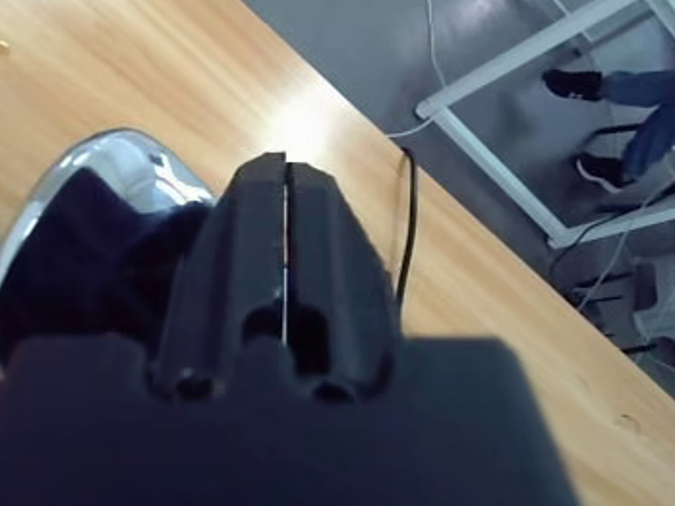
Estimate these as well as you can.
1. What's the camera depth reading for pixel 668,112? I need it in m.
Around 2.25 meters
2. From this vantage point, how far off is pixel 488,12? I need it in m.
Around 2.44 meters
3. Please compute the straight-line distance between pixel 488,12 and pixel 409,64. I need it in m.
Around 0.72 meters
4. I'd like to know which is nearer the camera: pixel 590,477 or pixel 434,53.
Pixel 590,477
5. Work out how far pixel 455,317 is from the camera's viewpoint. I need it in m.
Around 0.53 meters
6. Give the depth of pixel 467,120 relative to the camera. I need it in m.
Around 2.08 meters
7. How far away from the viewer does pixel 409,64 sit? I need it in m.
Around 1.95 meters
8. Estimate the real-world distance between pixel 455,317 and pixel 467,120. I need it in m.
Around 1.68 meters
